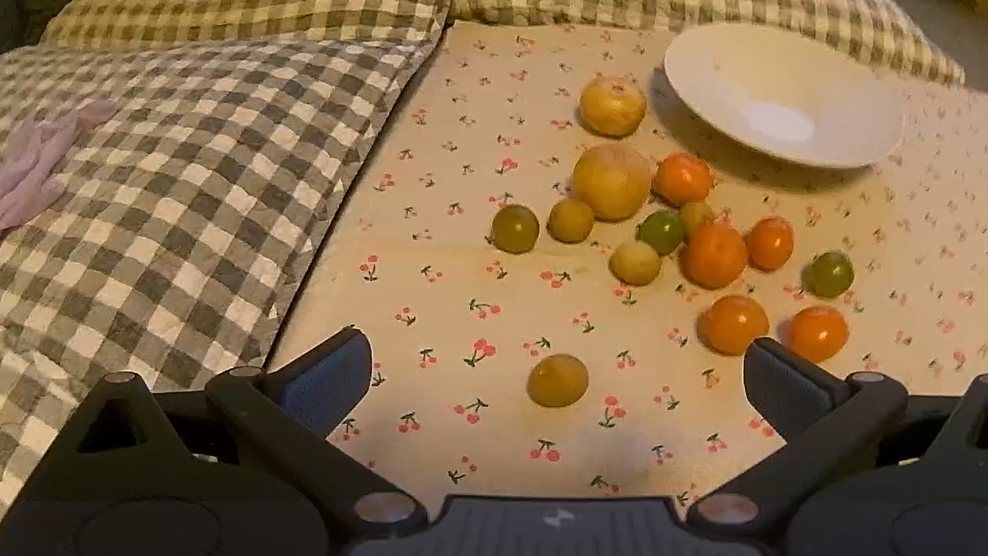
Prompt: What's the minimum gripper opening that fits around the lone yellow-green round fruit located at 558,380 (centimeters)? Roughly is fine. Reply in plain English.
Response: That'd be about 3 cm.

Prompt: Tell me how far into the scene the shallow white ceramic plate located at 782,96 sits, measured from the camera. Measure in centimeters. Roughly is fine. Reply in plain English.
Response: Somewhere near 50 cm.

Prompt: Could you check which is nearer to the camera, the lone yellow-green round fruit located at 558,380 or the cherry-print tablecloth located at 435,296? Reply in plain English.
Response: The lone yellow-green round fruit sits closer.

